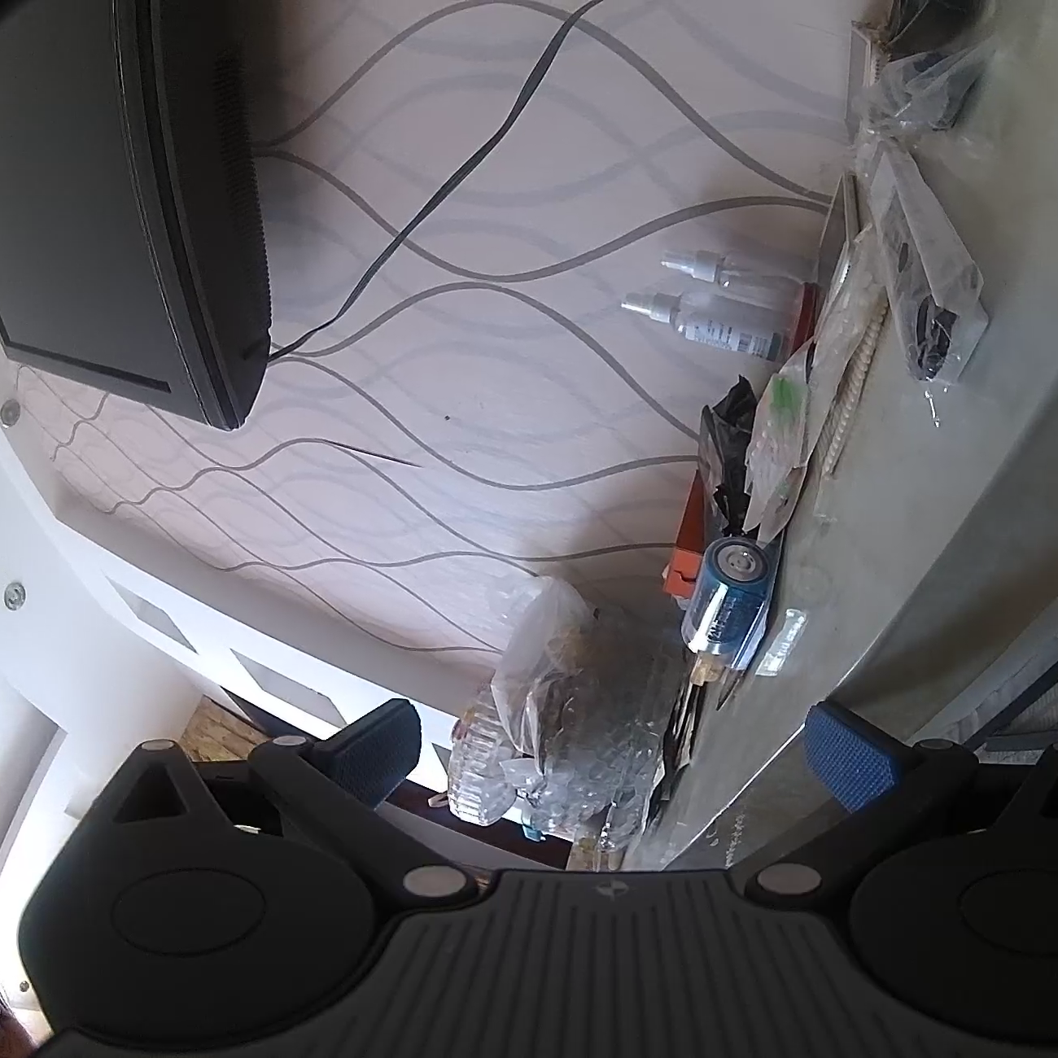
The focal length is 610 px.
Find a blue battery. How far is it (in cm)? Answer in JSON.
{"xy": [732, 589], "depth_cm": 28.1}
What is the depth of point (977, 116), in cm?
10.3
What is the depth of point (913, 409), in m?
0.135
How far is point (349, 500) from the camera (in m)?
0.846
